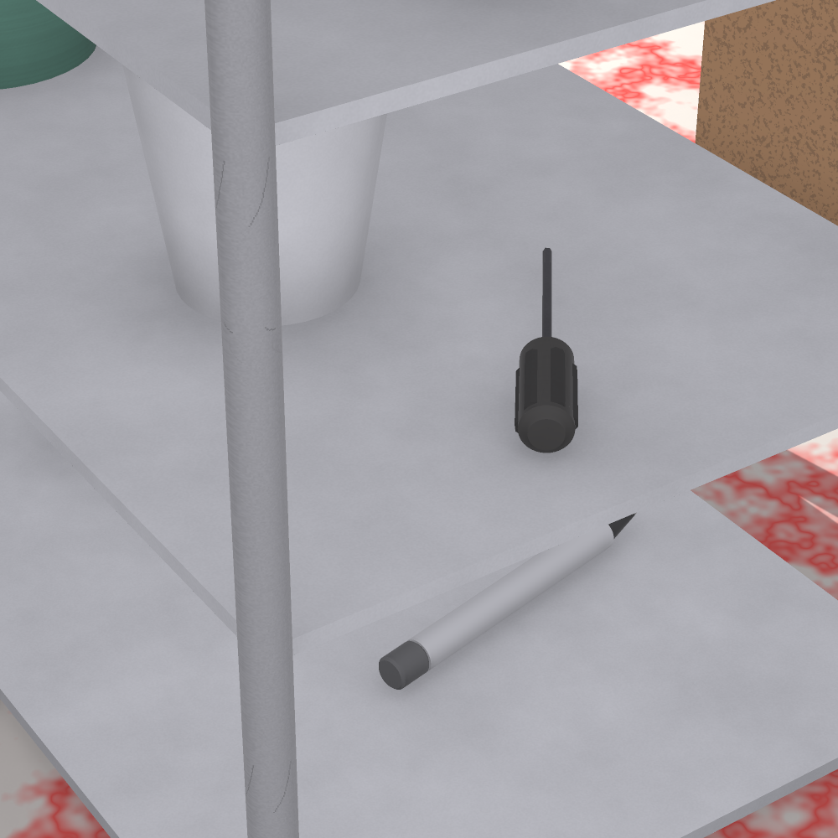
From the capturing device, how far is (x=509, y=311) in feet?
2.478

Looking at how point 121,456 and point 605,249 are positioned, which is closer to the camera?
point 121,456

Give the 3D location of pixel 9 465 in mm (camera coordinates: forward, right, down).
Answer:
(949, -172, 20)

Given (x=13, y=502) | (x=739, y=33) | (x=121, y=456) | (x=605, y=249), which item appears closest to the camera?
(x=121, y=456)

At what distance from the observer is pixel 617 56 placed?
4.297 feet

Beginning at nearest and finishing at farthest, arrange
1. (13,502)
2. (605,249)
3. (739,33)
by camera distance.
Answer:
(605,249)
(13,502)
(739,33)

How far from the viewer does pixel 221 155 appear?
51.8 cm

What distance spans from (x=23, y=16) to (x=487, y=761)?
0.344 meters

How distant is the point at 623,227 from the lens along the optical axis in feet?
2.639

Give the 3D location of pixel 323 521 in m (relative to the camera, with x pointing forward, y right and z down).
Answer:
(0.655, -0.028, 0.030)

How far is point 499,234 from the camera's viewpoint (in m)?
0.800

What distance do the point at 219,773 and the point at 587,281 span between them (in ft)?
0.705

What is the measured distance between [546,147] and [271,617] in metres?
0.320

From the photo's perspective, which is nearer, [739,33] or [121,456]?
[121,456]

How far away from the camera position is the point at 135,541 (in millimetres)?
904

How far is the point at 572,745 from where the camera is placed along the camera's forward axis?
80.4 centimetres

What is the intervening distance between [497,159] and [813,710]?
0.235 meters

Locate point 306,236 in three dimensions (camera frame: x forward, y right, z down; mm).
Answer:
(725, -36, -59)

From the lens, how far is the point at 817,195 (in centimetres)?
113.3

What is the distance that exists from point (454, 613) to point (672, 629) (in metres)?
0.085

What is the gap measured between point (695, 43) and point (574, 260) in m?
0.575

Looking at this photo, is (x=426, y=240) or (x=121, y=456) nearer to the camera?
(x=121, y=456)

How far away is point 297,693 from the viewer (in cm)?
82.7
